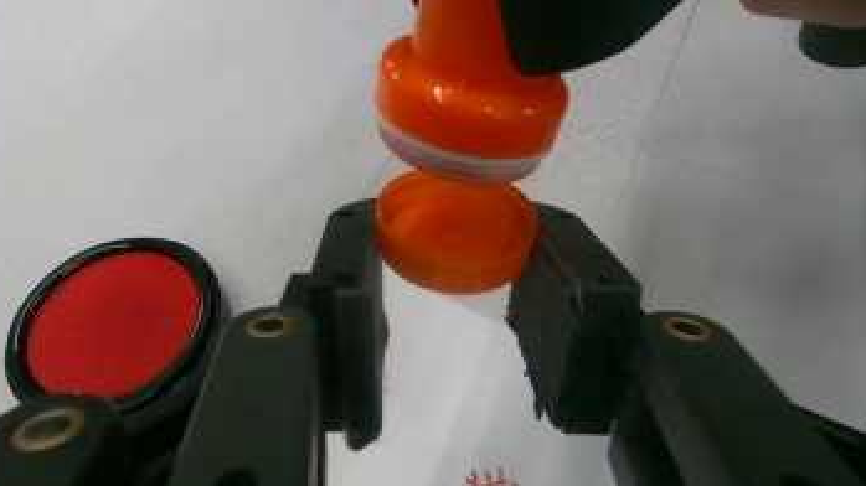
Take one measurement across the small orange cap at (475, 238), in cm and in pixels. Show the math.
True size ≈ 2.5 cm
Opposite edges: (379, 223), (533, 248)
Size in the image = √((533 − 379)² + (248 − 223)²) = 156 px
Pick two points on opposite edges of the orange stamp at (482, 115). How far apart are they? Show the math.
True size ≈ 2.6 cm
Opposite edges: (405, 38), (535, 167)
Size in the image = √((535 − 405)² + (167 − 38)²) = 183 px
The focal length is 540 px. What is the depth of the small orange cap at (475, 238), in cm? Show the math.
Distance from the camera = focal length × true size ÷ size in the image = 540 × 2.5 ÷ 156 = 8.7 cm
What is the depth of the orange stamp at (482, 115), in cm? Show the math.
Distance from the camera = focal length × true size ÷ size in the image = 540 × 2.6 ÷ 183 = 7.7 cm
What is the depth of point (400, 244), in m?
0.086
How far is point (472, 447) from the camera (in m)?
0.161
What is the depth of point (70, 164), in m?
0.231
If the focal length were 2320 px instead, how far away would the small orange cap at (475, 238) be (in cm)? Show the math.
Distance from the camera = focal length × true size ÷ size in the image = 2320 × 2.5 ÷ 156 = 37.2 cm
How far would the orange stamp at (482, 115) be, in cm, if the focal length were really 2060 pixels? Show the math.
Distance from the camera = focal length × true size ÷ size in the image = 2060 × 2.6 ÷ 183 = 29.3 cm
